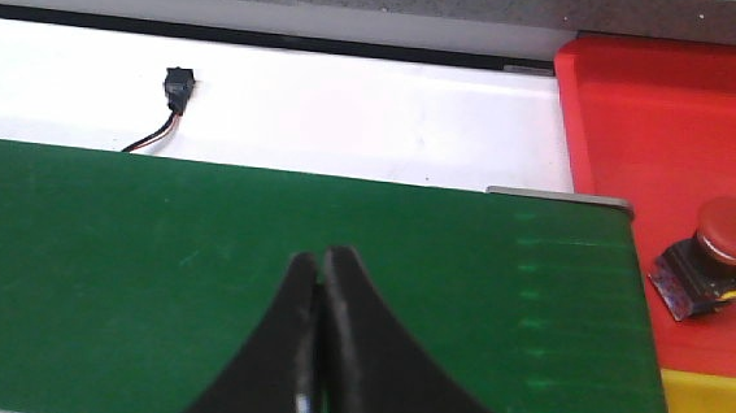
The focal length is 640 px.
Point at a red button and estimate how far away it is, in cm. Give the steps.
Location: (717, 213)
Opposite edges: (717, 198), (717, 259)
Apparent span = 259 - 198 = 61 px
Real span ~ 3.3 cm
Distance = focal length * real span / apparent span = 640 * 3.3 / 61 = 34.6 cm
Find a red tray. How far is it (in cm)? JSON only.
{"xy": [648, 103], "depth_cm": 49.7}
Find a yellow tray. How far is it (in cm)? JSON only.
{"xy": [700, 400], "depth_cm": 33.5}
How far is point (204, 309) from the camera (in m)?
0.316
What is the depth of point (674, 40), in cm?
47.6
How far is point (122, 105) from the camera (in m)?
0.499
